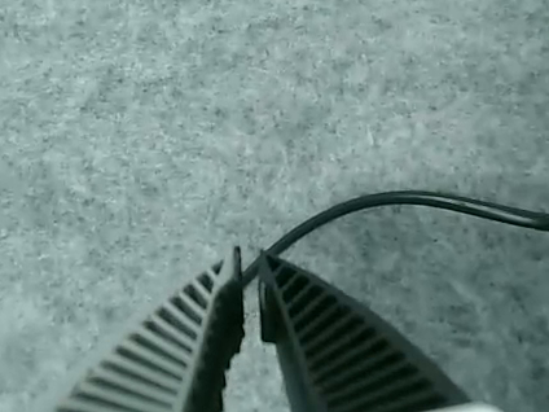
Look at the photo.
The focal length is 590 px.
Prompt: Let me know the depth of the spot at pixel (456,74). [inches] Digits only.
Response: 6.7

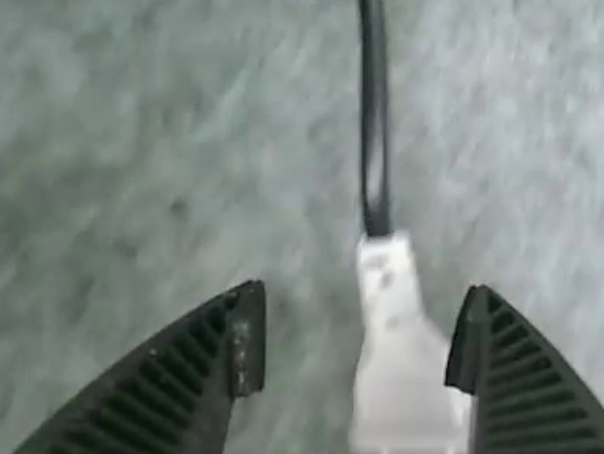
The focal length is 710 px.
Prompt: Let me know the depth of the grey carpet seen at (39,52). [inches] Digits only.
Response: 5.1

